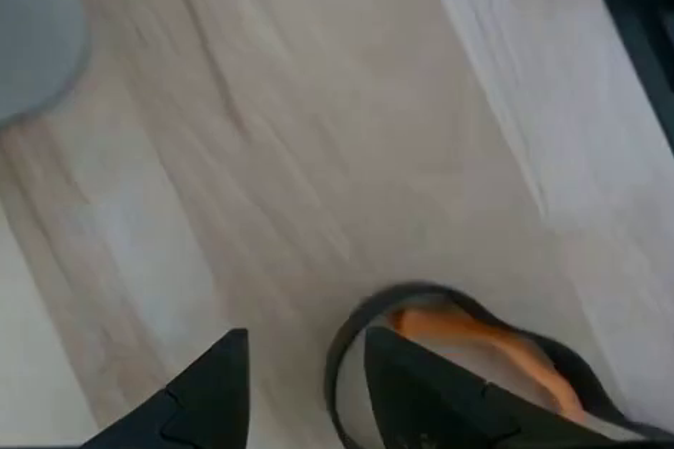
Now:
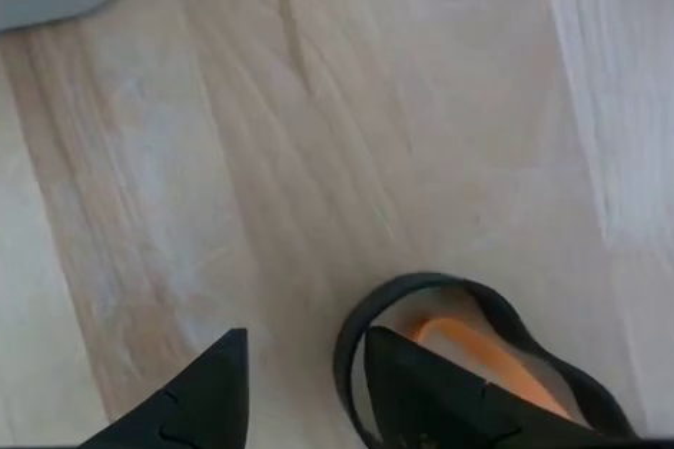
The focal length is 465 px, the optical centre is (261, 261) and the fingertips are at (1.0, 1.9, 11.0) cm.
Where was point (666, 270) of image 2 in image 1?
[612, 245]
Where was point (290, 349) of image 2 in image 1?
[271, 374]
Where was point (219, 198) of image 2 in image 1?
[182, 244]
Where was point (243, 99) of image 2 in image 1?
[190, 153]
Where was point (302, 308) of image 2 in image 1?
[275, 334]
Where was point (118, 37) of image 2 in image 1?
[74, 122]
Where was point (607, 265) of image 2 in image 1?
[552, 246]
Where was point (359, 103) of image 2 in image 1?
[293, 140]
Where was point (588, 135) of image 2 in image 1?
[511, 131]
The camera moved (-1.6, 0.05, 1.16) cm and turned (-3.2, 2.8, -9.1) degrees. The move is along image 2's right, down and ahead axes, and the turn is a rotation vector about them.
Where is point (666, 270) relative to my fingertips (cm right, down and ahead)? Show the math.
In image 1: (612, 245)
Lens distortion: small
Without the rotation = (612, 245) rotated by (3.2, -2.8, 9.1) degrees = (578, 272)
Parallax in x = 578 - 666 = -88 px
Pixels from centre = 578 - 261 = 317 px
Depth = (focal length * move right - pixels from centre * move ahead) / parallax = (465 * (-1.6) - 317 * 1.16) / (-88) = (-744 - 367.72) / (-88) = -1111.72 / (-88) = 12.6 cm
Right of the camera = (x - centre x) * depth / focal length = (666 - 261) * 12.6 / 465 = 11.0 cm
Down from the camera = (y - centre y) * depth / focal length = (270 - 261) * 12.6 / 465 = 0.2 cm
Offset = (right, down, depth) - fingertips = (11.0, 0.2, 12.6) - (1.0, 1.9, 11.0) = (10.0, -1.7, 1.6) cm
Between the fingers? no
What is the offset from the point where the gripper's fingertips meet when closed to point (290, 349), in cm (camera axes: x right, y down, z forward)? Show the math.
In image 1: (271, 374)
Lens distortion: small
Without the rotation = (271, 374) rotated by (3.2, -2.8, 9.1) degrees = (233, 345)
Parallax in x = 233 - 290 = -57 px
Pixels from centre = 233 - 261 = -28 px
Depth = (focal length * move right - pixels from centre * move ahead) / parallax = (465 * (-1.6) - (-28) * 1.16) / (-57) = (-744 - (-32.48)) / (-57) = -711.52 / (-57) = 12.5 cm
Right of the camera = (x - centre x) * depth / focal length = (290 - 261) * 12.5 / 465 = 0.8 cm
Down from the camera = (y - centre y) * depth / focal length = (349 - 261) * 12.5 / 465 = 2.4 cm
Offset = (right, down, depth) - fingertips = (0.8, 2.4, 12.5) - (1.0, 1.9, 11.0) = (-0.2, 0.5, 1.5) cm
Between the fingers? maybe
